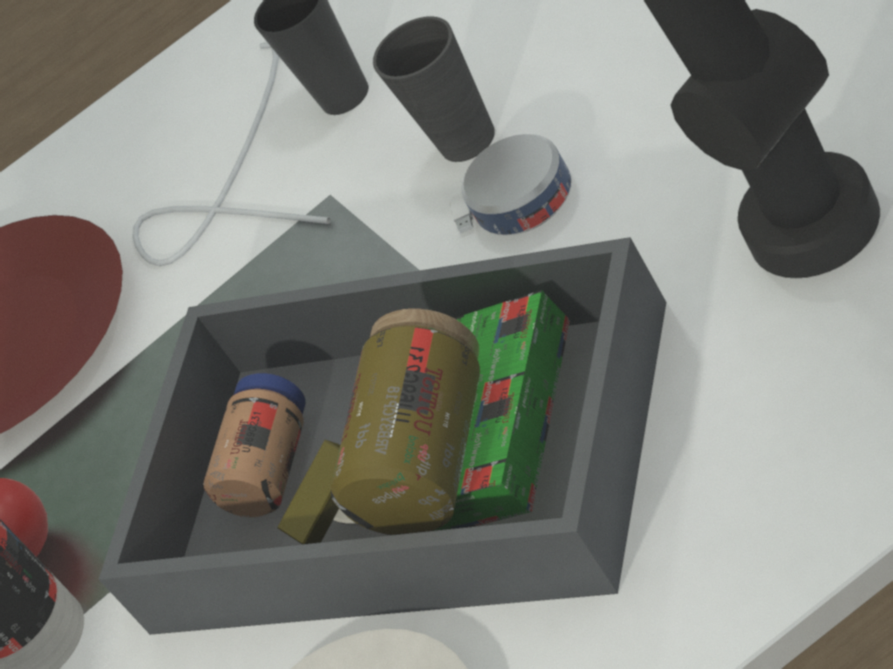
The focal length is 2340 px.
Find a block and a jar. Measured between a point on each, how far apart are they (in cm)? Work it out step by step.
Block: at (313, 499), depth ≈ 169.6 cm
Jar: at (255, 446), depth ≈ 175.3 cm
Difference across the image ≈ 5.9 cm
Depth difference = 175.3 - 169.6 = 5.7 cm
Straight-line distance = √(difference across the image² + depth difference²) = √(5.9² + 5.7²) = 8.2 cm
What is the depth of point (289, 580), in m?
1.66
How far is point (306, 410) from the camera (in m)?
1.84
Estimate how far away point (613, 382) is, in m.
1.63
